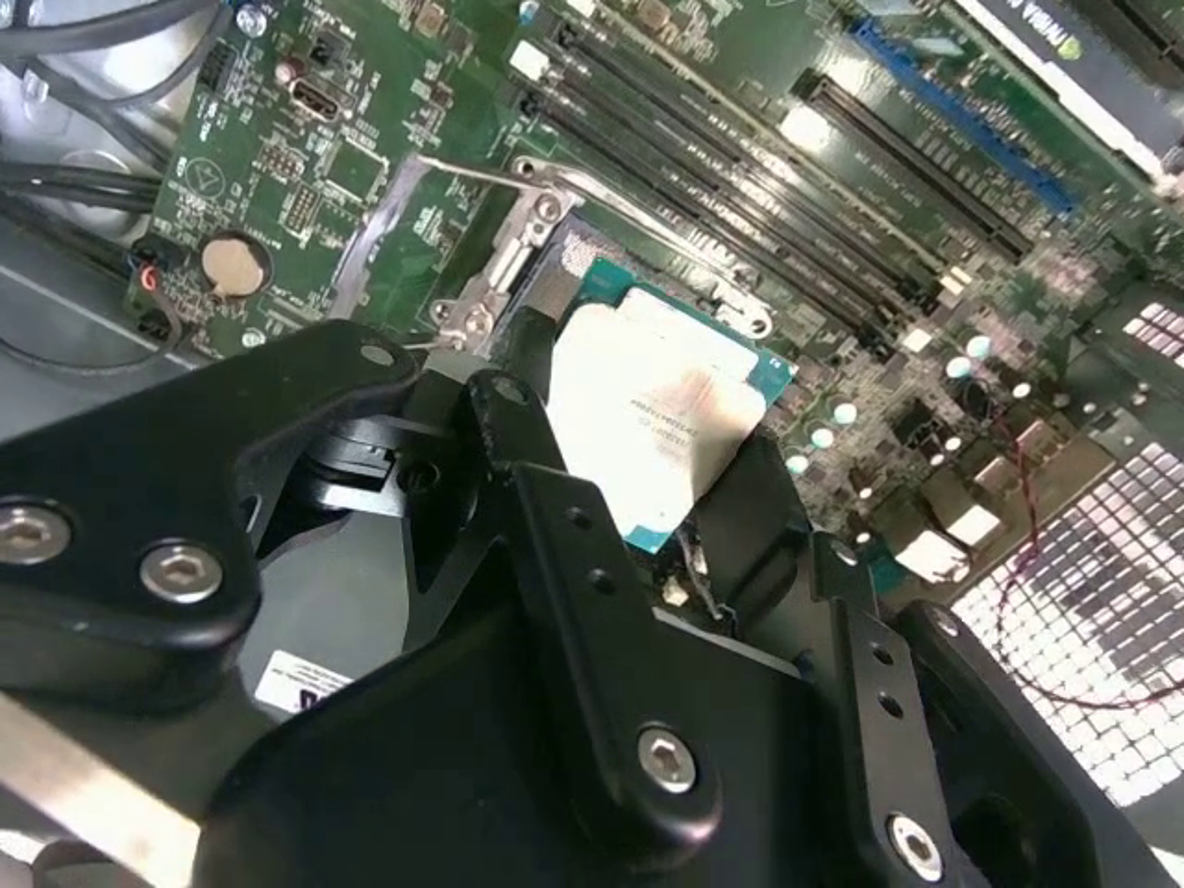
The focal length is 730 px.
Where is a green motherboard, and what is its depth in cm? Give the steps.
Location: (774, 128)
Edges: (201, 76), (1088, 317)
Size in the image = √((1088 - 201)² + (317 - 76)²) = 919 px
Actual size ≈ 30.1 cm
Depth = focal length · actual size / size in the image = 730 · 30.1 / 919 = 23.9 cm
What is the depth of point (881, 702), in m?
0.087
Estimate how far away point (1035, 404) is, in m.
0.266
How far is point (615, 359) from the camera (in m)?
0.137
